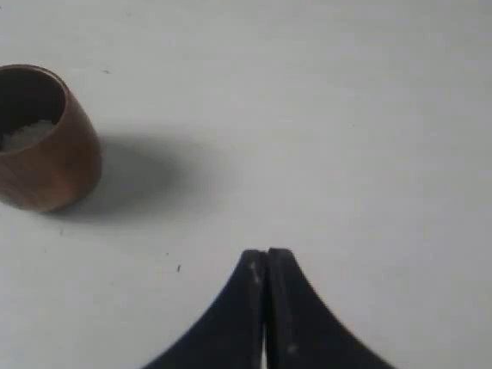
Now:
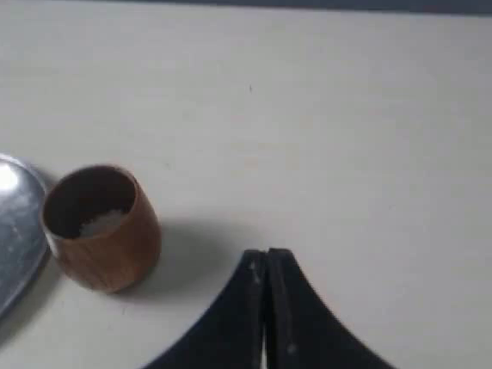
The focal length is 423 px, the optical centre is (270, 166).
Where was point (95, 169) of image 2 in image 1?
[16, 71]
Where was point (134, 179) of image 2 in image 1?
[64, 84]
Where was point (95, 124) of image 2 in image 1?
[14, 17]
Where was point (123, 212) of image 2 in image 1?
[52, 124]
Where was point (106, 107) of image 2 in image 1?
out of view
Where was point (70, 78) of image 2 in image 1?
out of view
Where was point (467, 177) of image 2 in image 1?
[431, 97]
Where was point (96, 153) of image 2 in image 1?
[18, 53]
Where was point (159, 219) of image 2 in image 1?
[98, 133]
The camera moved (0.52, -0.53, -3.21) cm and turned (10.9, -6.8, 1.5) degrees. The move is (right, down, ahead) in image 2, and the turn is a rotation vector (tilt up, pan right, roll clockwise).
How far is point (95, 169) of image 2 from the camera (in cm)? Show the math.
Same point in image 1: (16, 71)
Lens distortion: small
Corrected for the turn = (16, 71) rotated by (-10.9, 6.8, -1.5) degrees = (83, 162)
Shift in x = 83 - 95 = -12 px
Pixels from centre = 83 - 270 = -187 px
Depth = (focal length · move right - pixels from centre · move ahead) / shift = (423 · 0.52 - (-187) · (-3.21)) / (-12) = (219.96 - 600.27) / (-12) = -380.31 / (-12) = 31.7 cm
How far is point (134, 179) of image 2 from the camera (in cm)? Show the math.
Same point in image 1: (64, 84)
Lens distortion: small
Corrected for the turn = (64, 84) rotated by (-10.9, 6.8, -1.5) degrees = (125, 172)
Shift in x = 125 - 134 = -9 px, too small to triangulate
Depth ≈ 30.8 cm
